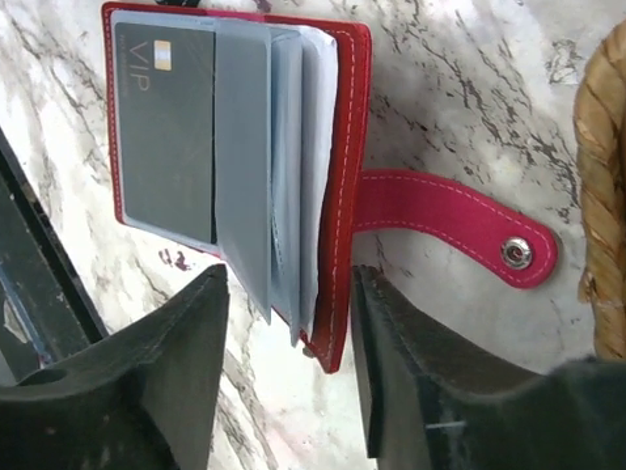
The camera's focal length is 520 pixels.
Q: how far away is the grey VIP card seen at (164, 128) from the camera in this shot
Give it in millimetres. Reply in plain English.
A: Seen from the camera, the grey VIP card seen at (164, 128) lies at a depth of 208 mm.
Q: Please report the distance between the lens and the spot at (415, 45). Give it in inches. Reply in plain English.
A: The depth of the spot at (415, 45) is 6.1 in.
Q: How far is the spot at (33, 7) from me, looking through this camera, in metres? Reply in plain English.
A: The range from the camera to the spot at (33, 7) is 0.261 m.
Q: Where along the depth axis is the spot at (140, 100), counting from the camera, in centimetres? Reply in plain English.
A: The camera is separated from the spot at (140, 100) by 21.1 cm.
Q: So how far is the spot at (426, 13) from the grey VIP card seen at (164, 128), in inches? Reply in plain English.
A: The Euclidean distance from the spot at (426, 13) to the grey VIP card seen at (164, 128) measures 4.5 in.
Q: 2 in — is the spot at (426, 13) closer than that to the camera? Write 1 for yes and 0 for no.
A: 0
